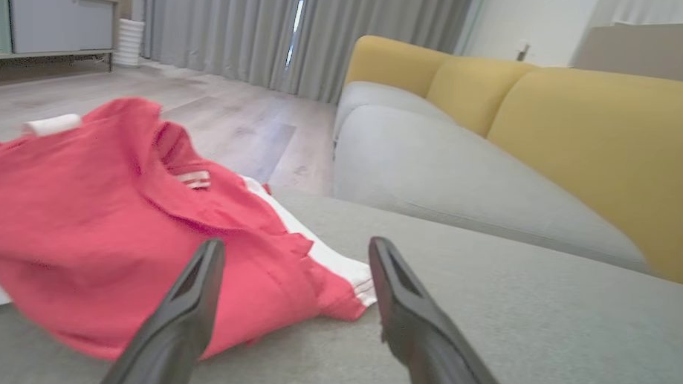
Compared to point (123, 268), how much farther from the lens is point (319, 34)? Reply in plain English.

Measured from the camera, point (319, 34) sits behind point (123, 268) by 129.6 inches.

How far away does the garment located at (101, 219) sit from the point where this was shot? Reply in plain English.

In camera coordinates, the garment located at (101, 219) has a depth of 7.0 inches.

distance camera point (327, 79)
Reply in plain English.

The z-distance from the camera to point (327, 79) is 141.5 inches.

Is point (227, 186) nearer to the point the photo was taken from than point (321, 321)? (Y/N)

N

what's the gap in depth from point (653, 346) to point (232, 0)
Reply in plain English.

Relative to point (653, 346), point (232, 0) is further back by 119.0 inches.

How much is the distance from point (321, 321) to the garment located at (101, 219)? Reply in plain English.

Going straight from point (321, 321) to the garment located at (101, 219) covers 5.8 inches.

